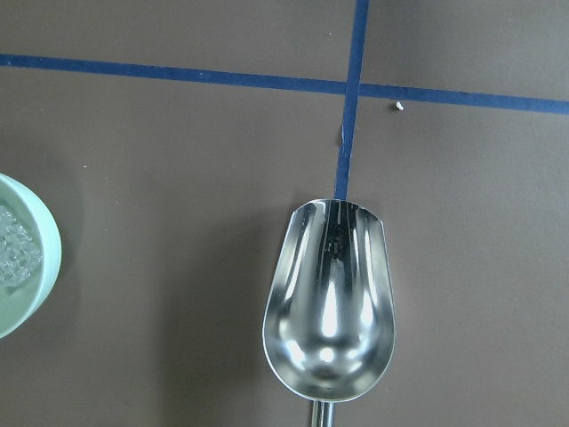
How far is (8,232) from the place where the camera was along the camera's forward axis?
344 millimetres

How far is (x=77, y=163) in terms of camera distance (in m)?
0.346

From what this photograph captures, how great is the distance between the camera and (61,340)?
1.159 feet

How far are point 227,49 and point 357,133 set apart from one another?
126 millimetres

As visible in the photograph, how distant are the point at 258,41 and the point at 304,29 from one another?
3.8 centimetres

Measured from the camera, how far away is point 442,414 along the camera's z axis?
1.106ft

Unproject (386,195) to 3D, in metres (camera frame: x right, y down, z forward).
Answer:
(0.081, -0.014, 0.331)

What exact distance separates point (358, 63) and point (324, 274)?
16.8 cm

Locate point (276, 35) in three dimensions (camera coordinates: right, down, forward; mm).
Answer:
(-8, -142, 329)

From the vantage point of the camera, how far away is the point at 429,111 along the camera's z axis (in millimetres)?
325

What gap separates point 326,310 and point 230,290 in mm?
83

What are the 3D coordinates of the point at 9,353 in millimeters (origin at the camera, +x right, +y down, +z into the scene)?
(-241, 123, 357)

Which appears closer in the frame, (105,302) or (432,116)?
(432,116)

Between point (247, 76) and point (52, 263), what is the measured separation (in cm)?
21.5

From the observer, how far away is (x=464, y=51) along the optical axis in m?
0.321

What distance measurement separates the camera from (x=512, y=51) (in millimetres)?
319

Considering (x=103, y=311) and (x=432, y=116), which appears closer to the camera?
(x=432, y=116)

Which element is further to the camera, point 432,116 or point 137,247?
point 137,247

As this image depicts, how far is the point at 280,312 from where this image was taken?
31.4 cm

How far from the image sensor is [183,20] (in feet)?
1.093

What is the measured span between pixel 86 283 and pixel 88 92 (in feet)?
0.525
